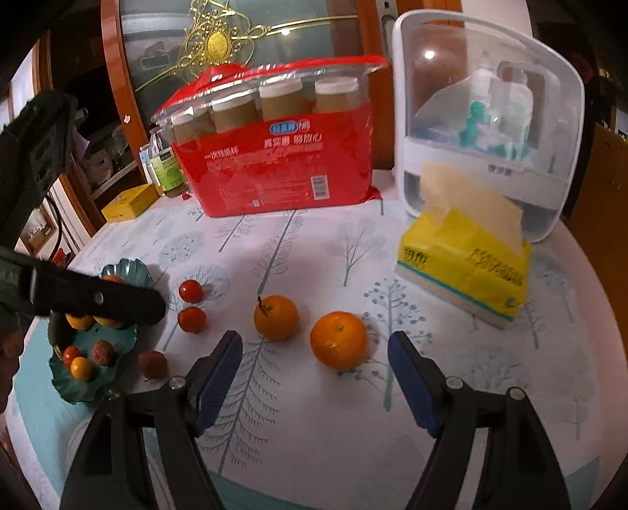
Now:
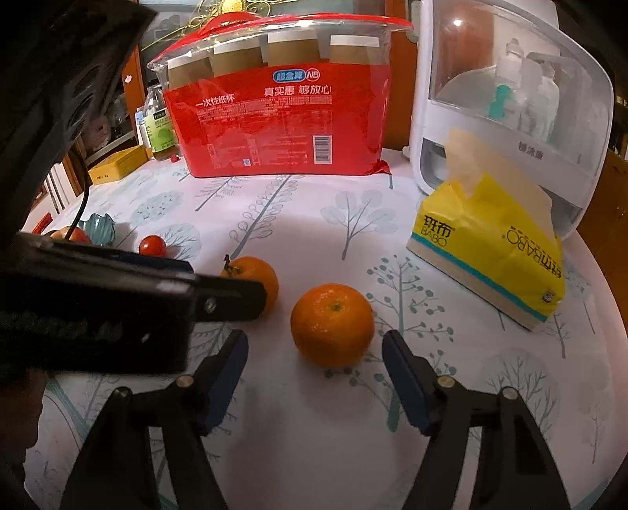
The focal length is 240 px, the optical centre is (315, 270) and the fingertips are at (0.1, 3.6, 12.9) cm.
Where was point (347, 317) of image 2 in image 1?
[348, 334]
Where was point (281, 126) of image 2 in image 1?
[282, 171]
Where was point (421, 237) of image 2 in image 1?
[404, 263]
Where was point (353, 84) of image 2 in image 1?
[339, 130]
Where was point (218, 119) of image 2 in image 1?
[226, 169]
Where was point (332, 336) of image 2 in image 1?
[339, 348]
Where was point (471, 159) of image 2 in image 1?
[441, 193]
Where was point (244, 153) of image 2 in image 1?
[252, 195]
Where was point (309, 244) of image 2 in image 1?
[318, 276]
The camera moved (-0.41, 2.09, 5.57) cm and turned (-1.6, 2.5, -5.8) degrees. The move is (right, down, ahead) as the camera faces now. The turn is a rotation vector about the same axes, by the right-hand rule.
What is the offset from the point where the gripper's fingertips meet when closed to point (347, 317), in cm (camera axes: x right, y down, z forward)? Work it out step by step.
In image 1: (348, 334)
Lens distortion: small
Corrected for the turn = (348, 334) rotated by (1.6, -2.5, 5.8) degrees = (331, 329)
Parallax in x = 331 - 347 = -16 px
Pixels from centre = 331 - 315 = 16 px
Depth = (focal length * move right - pixels from centre * move ahead) / parallax = (240 * (-0.41) - 16 * 5.57) / (-16) = (-98.4 - 89.12) / (-16) = -187.52 / (-16) = 11.7 cm
Right of the camera = (x - centre x) * depth / focal length = (347 - 315) * 11.7 / 240 = 1.6 cm
Down from the camera = (y - centre y) * depth / focal length = (317 - 270) * 11.7 / 240 = 2.3 cm
From the fingertips = (right, down, depth) - fingertips = (1.6, 2.3, 11.7) - (0.1, 3.6, 12.9) = (1.5, -1.3, -1.2) cm
If I closed now, would that point be between the fingertips? maybe
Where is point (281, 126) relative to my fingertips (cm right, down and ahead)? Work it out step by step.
In image 1: (282, 171)
Lens distortion: too large to triangulate
Depth by eye ≈ 23.8 cm
Right of the camera ≈ -3.9 cm
Down from the camera ≈ -16.4 cm
From the fingertips = (right, down, depth) - fingertips = (-3.9, -16.4, 23.8) - (0.1, 3.6, 12.9) = (-4.0, -20.0, 10.9) cm
If I closed now, would that point be between the fingertips? no
